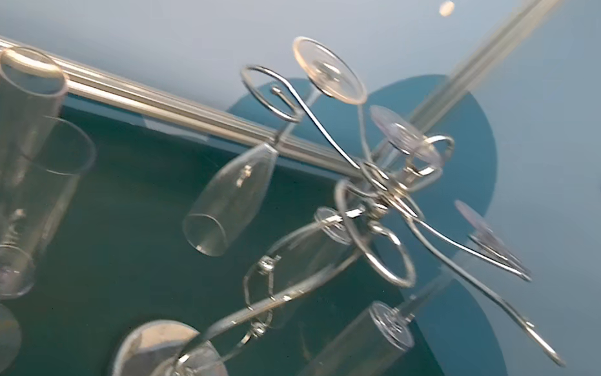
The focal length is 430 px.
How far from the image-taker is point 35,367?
14.77 inches

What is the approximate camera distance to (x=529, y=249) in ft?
2.693

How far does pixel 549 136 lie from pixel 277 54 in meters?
0.497

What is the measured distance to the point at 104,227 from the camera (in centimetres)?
51.7

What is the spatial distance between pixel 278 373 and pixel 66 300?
280 mm

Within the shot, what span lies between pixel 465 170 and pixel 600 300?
289 millimetres

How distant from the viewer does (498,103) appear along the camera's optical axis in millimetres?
883

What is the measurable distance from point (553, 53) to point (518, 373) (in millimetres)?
523

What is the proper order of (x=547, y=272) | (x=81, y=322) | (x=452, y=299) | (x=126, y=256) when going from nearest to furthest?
(x=81, y=322)
(x=126, y=256)
(x=547, y=272)
(x=452, y=299)

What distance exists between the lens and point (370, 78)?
2.791 ft

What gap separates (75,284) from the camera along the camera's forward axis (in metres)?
0.447

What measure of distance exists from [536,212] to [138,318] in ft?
2.266

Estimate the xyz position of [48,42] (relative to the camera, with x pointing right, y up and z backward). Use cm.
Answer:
(-33.4, 17.8, -52.8)

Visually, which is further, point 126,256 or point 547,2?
point 547,2

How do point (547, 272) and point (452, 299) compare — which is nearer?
point (547, 272)

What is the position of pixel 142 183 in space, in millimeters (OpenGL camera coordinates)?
(-231, 5, -603)

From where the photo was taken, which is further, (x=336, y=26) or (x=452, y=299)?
(x=452, y=299)

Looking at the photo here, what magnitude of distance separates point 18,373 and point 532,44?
3.038 feet

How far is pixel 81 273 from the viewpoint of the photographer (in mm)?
458

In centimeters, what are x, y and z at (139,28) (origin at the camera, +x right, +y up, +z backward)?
(-22.6, 20.4, -57.0)

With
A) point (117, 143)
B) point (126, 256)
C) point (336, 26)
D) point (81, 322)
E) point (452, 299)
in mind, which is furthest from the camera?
point (452, 299)

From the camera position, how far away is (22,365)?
36.9 cm

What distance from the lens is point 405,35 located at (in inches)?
31.48
